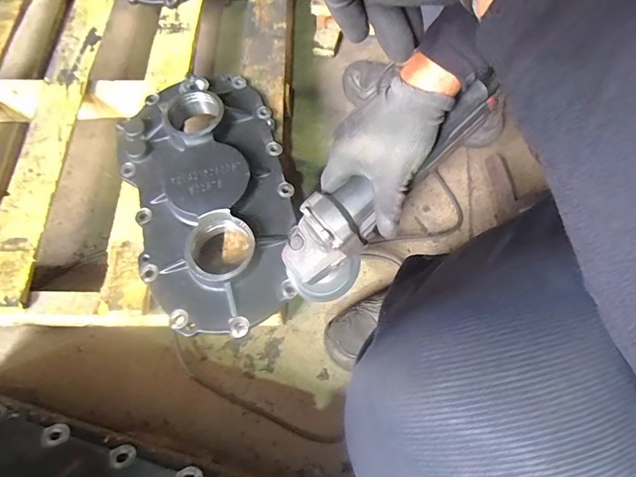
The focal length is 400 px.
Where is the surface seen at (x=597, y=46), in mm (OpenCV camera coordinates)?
(75, -51, 107)

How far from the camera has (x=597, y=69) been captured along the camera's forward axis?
10.8cm

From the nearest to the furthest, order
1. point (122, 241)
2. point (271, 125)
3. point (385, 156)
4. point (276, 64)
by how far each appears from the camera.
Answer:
point (385, 156), point (122, 241), point (271, 125), point (276, 64)

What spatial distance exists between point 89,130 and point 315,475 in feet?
2.275

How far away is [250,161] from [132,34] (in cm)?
52.5

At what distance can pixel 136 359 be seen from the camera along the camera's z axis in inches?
22.61

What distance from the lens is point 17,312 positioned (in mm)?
503

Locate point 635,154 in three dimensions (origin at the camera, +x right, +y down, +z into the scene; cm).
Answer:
(8.4, -2.2, 10.6)

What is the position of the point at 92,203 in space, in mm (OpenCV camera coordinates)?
(-379, -58, 673)

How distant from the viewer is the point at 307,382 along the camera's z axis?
55.9 centimetres

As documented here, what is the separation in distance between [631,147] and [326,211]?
0.988 ft

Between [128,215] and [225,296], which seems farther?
[128,215]

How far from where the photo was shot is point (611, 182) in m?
0.111

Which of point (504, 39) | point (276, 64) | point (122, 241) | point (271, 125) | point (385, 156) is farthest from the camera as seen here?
point (276, 64)

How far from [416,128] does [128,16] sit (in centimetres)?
81.6

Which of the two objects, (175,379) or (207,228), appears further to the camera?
(175,379)

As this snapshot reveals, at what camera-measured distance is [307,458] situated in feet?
1.705

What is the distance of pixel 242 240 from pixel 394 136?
0.860 ft

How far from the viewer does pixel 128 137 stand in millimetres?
579

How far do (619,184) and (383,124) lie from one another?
10.18 inches

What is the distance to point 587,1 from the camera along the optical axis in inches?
4.16

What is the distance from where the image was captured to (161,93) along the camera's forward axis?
0.621 m

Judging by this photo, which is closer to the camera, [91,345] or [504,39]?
[504,39]
